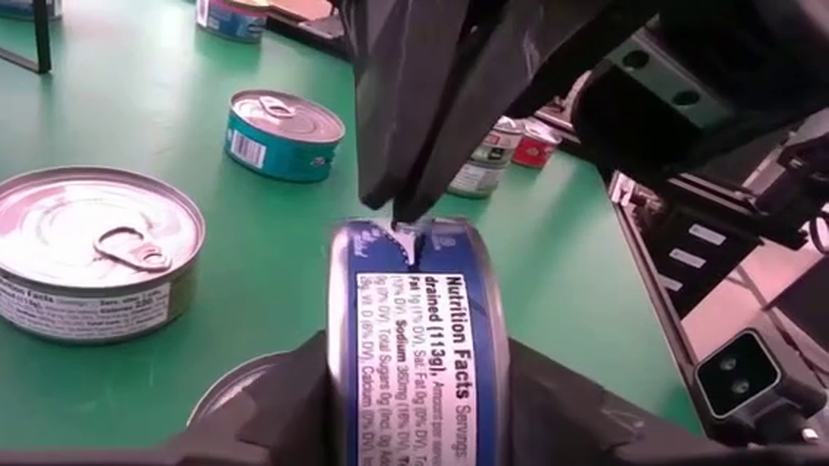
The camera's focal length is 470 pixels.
- Looking at this frame, how far are the fingertips from the blue tuna tin near [416, 371] in inches?
- 1.1 in.
